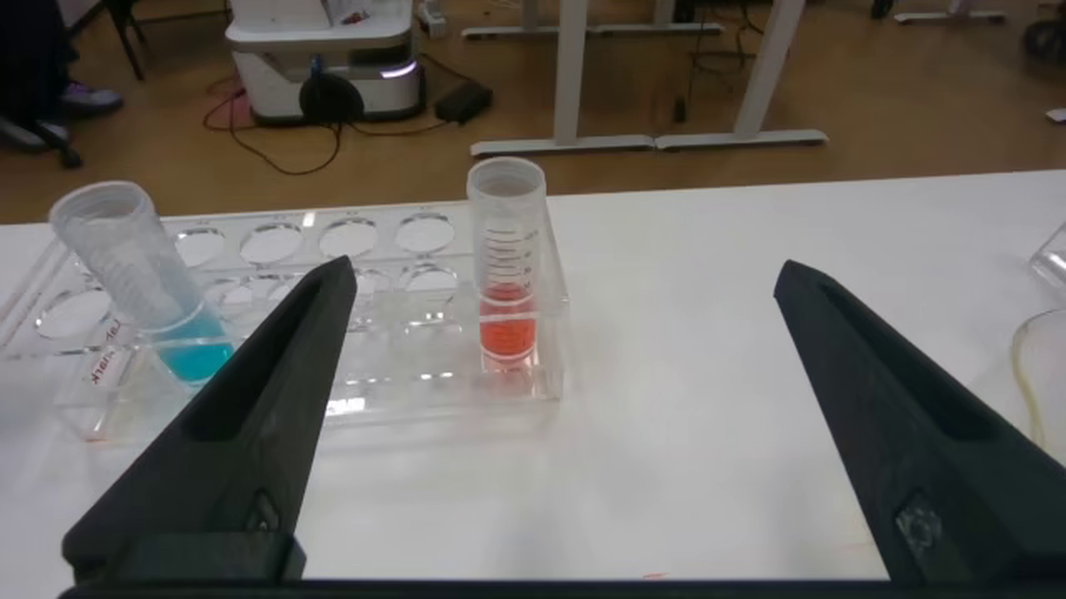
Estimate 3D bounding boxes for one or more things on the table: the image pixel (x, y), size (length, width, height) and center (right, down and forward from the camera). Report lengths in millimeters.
1. clear plastic container: [507, 195], [34, 28, 118], [-11, 0, 242] mm

